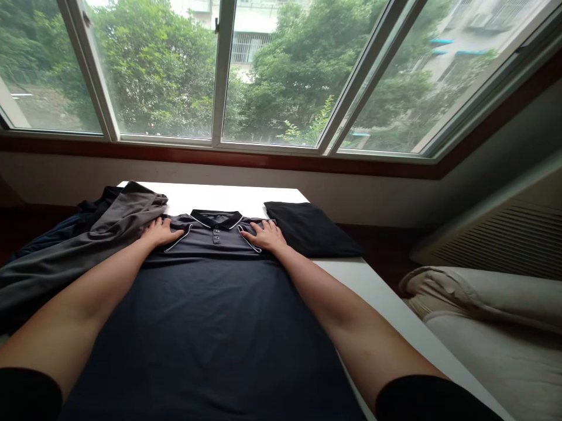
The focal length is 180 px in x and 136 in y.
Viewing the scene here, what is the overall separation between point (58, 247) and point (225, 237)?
0.445 m

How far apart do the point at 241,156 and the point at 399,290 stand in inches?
63.83

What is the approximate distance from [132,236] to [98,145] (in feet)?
4.898

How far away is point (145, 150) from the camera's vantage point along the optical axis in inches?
49.40

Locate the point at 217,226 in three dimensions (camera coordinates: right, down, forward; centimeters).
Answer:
(-20.7, 7.1, 58.3)

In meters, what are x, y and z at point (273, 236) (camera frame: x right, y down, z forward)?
(-0.025, 0.101, 0.568)

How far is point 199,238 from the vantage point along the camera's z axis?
1.695 ft

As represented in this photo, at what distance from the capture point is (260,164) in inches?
68.78

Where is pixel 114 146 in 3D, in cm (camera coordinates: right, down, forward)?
(-133.7, -71.6, 114.4)

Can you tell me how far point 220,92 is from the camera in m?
0.912

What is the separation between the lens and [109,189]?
0.513 metres

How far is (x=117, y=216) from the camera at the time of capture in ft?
1.506

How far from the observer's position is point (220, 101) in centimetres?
94.2

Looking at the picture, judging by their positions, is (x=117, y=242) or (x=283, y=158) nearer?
(x=117, y=242)

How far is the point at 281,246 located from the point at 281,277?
0.098 metres

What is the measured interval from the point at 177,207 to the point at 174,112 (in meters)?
5.751

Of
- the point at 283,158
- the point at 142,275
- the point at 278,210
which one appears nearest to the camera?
the point at 142,275

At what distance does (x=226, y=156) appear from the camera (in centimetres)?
150.8

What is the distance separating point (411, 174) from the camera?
80.22 inches

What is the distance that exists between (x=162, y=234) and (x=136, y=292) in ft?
0.626

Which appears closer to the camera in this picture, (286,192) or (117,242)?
(117,242)

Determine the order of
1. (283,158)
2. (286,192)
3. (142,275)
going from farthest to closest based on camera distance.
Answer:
(283,158) → (286,192) → (142,275)

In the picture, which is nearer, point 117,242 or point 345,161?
point 117,242
